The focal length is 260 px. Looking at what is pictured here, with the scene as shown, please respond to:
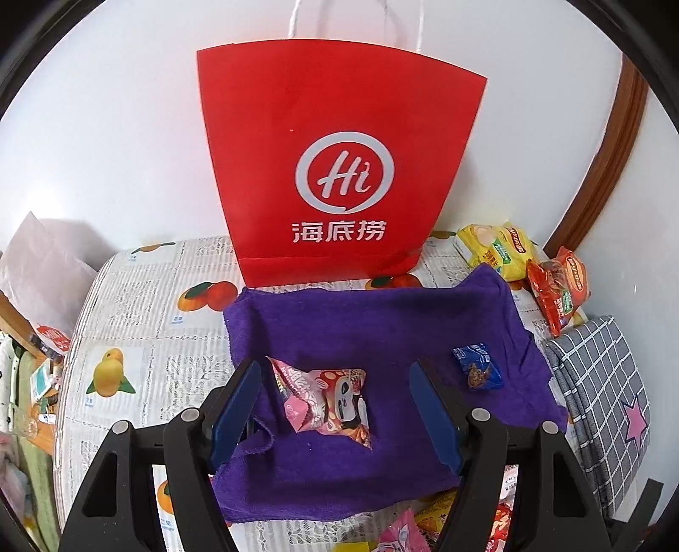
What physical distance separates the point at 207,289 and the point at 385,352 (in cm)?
23.3

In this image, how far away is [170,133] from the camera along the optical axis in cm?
22.9

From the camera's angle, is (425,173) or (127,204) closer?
(425,173)

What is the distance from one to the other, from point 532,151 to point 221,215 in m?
0.528

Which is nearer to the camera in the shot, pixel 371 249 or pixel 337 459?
pixel 337 459

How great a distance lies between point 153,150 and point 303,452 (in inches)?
15.34

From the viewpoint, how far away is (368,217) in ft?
0.809

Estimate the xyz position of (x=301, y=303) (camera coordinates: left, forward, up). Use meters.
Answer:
(0.035, 0.270, -0.008)

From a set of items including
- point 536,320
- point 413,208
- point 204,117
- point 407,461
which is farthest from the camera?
point 536,320

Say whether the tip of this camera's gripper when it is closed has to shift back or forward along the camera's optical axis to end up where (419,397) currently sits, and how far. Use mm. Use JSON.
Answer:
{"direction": "back", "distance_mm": 40}

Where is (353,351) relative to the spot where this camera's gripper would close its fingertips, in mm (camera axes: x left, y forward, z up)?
(-20, 137, -24)

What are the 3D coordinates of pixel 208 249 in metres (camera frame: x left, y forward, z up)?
(0.189, 0.356, 0.070)

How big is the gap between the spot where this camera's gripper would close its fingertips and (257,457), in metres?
0.124

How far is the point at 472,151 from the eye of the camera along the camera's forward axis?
1.016 feet

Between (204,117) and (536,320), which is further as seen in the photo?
(536,320)

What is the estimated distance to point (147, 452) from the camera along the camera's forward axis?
51 millimetres

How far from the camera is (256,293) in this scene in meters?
0.273

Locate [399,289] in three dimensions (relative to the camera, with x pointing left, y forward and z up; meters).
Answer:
(-0.073, 0.285, 0.007)

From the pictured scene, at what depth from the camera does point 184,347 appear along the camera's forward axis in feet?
0.840

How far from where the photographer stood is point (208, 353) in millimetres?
256

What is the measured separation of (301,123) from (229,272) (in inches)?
9.01

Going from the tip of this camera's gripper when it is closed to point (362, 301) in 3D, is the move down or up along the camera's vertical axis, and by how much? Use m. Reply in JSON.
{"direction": "up", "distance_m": 0.028}

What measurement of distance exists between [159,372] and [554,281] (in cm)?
55.1

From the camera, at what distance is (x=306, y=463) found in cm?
19.4

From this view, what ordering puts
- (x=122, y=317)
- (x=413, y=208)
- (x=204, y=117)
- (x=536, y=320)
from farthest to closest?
(x=536, y=320)
(x=122, y=317)
(x=413, y=208)
(x=204, y=117)

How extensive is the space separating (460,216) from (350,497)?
1.465 ft

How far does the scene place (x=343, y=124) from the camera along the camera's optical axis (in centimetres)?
16.5
